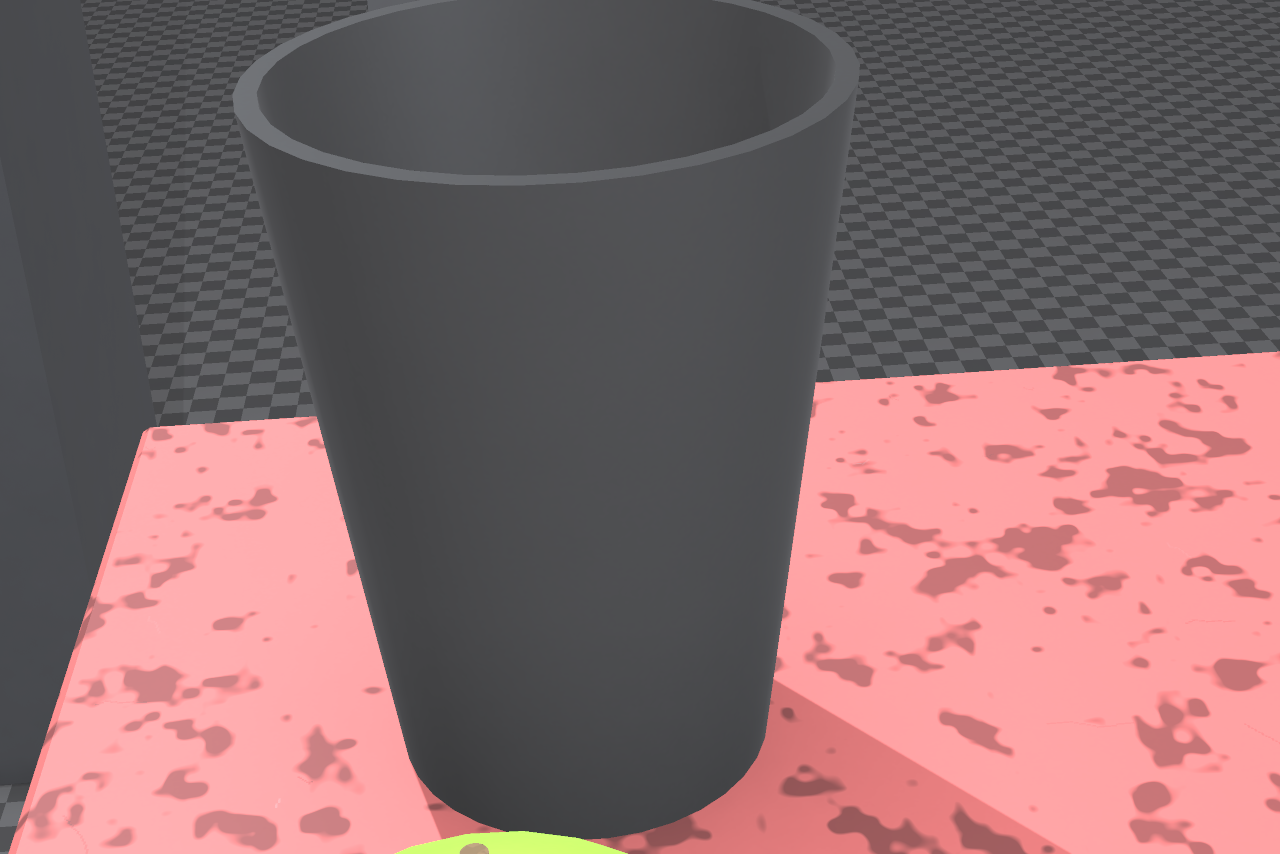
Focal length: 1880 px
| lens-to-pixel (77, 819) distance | 27.2 centimetres |
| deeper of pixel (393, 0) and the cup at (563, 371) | pixel (393, 0) |
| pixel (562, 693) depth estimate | 24.8 centimetres |
